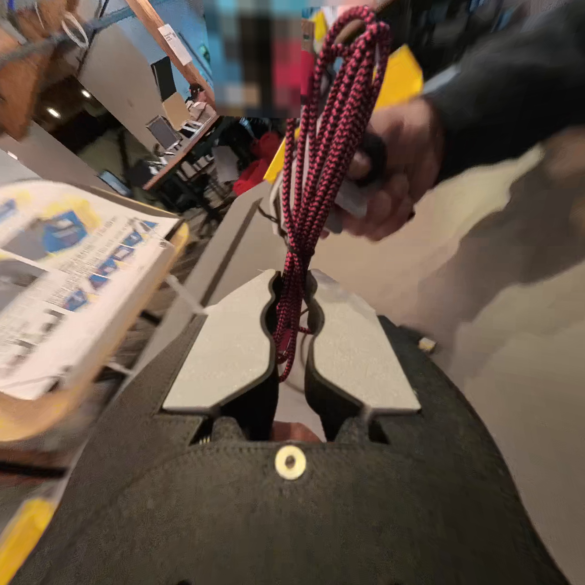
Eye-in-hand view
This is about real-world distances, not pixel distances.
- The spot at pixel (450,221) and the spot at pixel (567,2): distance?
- About 184 mm
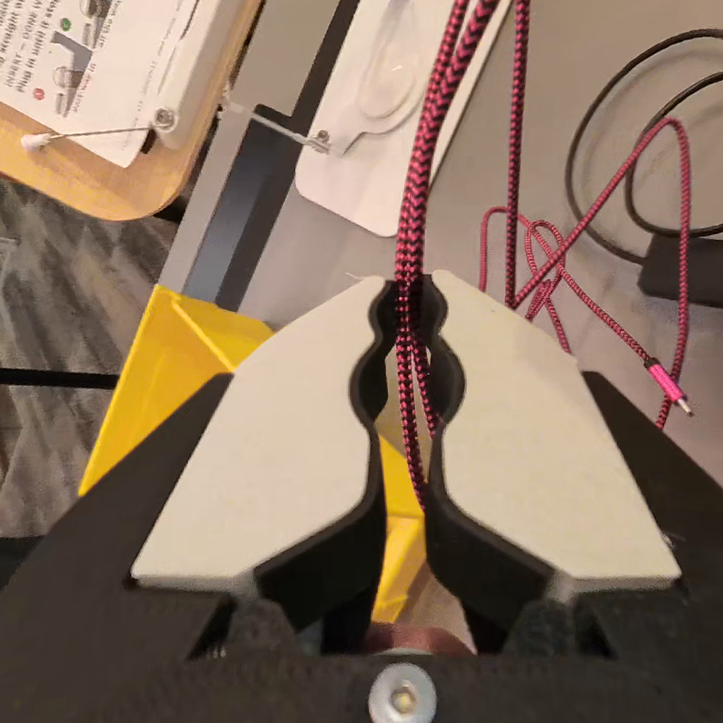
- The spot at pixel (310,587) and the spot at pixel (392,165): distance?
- About 396 mm
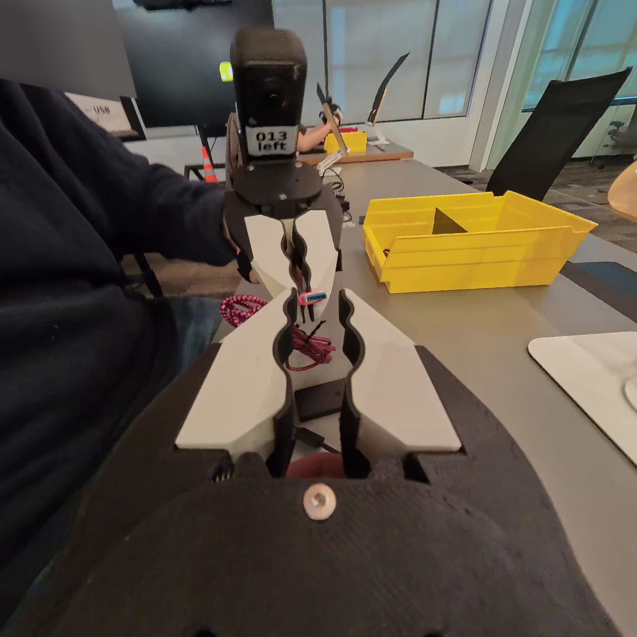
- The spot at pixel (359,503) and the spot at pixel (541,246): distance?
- About 484 mm
